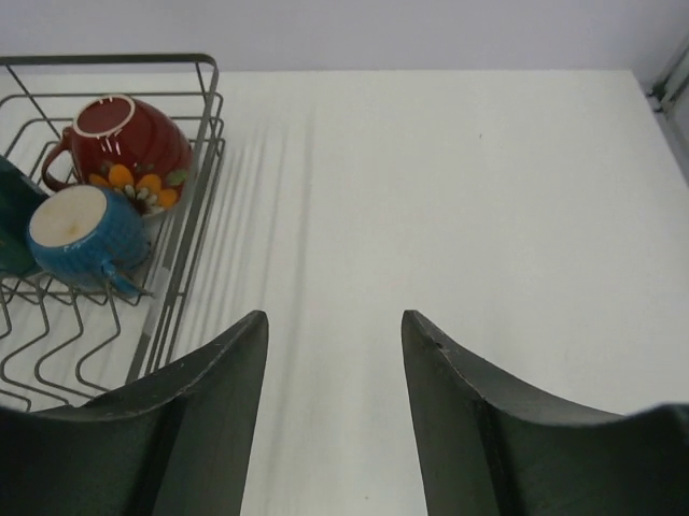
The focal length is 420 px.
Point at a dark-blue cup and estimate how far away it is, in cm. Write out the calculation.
Location: (87, 237)
Opposite edges: (78, 286), (100, 188)
Span in pixels = sqrt((100 - 78)^2 + (286 - 188)^2) = 100 px
Real span ≈ 8.2 cm
Depth = focal length * real span / span in pixels = 420 * 8.2 / 100 = 34.4 cm
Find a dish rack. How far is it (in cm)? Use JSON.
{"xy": [72, 343], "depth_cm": 37.1}
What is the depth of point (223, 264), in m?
0.41
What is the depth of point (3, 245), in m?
0.34
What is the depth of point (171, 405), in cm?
7.0
